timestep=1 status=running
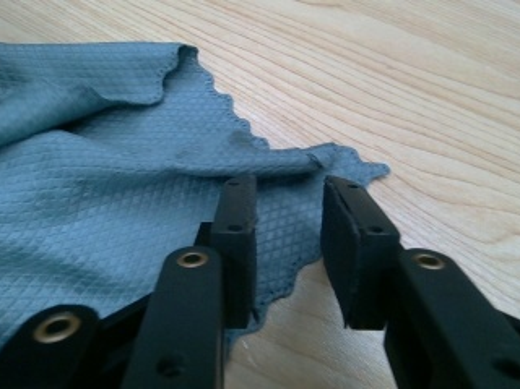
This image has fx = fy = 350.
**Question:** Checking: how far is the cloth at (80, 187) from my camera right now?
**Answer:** 3.7 in

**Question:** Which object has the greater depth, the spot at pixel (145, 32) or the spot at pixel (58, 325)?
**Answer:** The spot at pixel (145, 32)

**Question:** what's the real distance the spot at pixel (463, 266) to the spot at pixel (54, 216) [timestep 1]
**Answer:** 4.8 in

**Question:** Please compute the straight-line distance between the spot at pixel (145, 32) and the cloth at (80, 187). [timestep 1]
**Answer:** 3.5 in

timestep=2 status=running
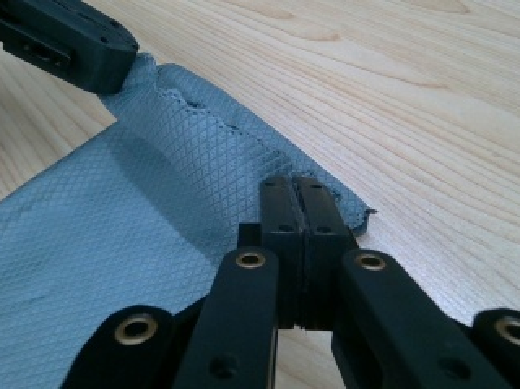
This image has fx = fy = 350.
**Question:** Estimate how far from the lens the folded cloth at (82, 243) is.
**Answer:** 5.8 in

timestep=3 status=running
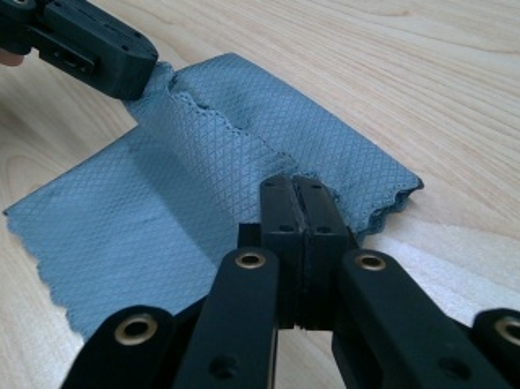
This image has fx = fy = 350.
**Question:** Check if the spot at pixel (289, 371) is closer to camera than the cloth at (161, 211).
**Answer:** Yes

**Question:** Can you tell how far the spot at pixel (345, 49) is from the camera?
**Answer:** 7.9 in

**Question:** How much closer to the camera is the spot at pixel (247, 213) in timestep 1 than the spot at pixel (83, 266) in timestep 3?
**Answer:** 2.8 in

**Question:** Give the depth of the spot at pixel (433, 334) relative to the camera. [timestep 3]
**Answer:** 2.1 in

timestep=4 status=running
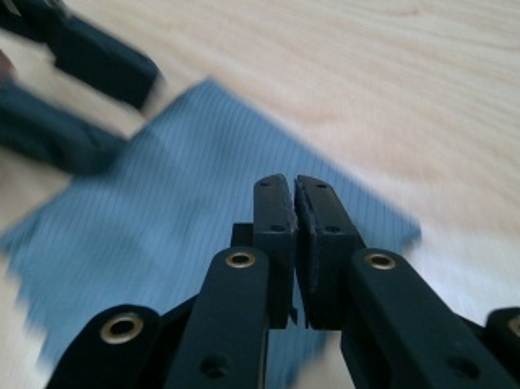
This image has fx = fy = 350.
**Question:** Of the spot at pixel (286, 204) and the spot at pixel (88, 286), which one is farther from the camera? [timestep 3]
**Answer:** The spot at pixel (88, 286)

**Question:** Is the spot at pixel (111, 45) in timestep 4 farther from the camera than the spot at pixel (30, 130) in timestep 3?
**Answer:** No

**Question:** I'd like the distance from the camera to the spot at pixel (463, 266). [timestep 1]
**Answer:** 4.4 in

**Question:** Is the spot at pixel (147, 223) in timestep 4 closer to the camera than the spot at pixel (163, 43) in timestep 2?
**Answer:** Yes

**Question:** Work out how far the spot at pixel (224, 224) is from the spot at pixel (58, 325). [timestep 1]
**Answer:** 1.3 in

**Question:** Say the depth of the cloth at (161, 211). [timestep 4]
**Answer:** 5.9 in

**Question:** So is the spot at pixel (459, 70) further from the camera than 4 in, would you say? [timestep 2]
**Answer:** Yes

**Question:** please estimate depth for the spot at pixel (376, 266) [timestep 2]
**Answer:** 2.8 in

